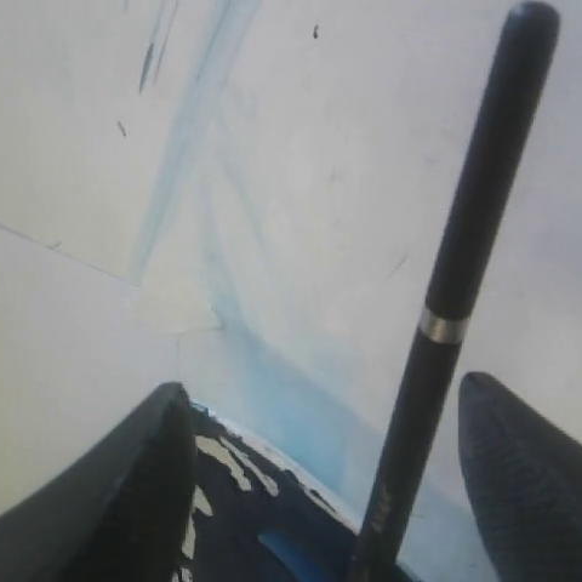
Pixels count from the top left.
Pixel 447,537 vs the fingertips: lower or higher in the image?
Pixel 447,537 is lower in the image.
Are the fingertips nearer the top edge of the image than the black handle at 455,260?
No.
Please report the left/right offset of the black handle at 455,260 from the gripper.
From here, 2.5 centimeters right.
